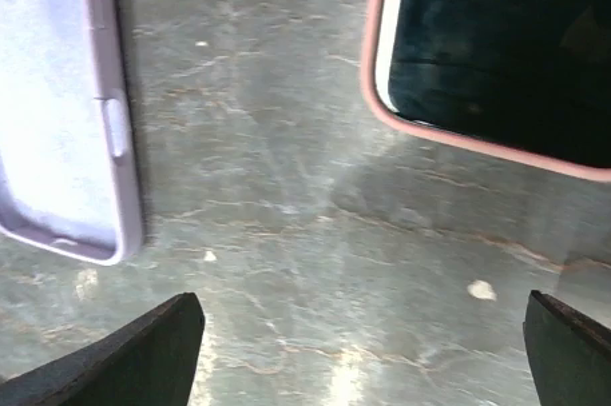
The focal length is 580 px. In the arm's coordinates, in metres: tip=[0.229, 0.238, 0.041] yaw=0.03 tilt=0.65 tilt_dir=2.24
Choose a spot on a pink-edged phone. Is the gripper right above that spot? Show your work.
Pink-edged phone: pixel (547, 18)
Where the gripper would land: (404, 260)
Gap right in the picture ≈ 0.037 m
Gap up in the picture ≈ 0.070 m
Picture right, in the arm's axes = (cos(yaw), sin(yaw)) = (cos(0.03), sin(0.03)) = (1.000, 0.030)
Picture up, in the arm's axes = (-sin(yaw), cos(yaw)) = (-0.030, 1.000)
Move = gap right · picture right + gap up · picture up = 0.037 · (1.000, 0.030) + 0.070 · (-0.030, 1.000) = (0.035, 0.071) m
Goal = tip + move = (0.229, 0.238) + (0.035, 0.071) = (0.264, 0.309) m
Distance to move = √(0.035² + 0.071²) = 0.079 m
Lined up (within 0.02 m)? 0.079 ≥ 0.02, so no
